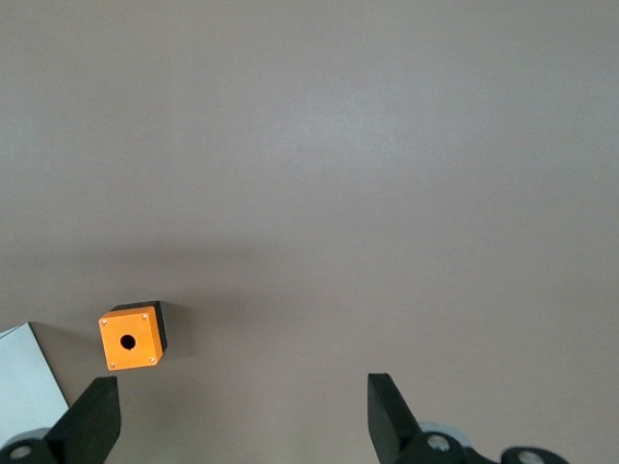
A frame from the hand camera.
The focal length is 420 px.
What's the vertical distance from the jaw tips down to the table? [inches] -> 18.3
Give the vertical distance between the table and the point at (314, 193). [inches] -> 0.0
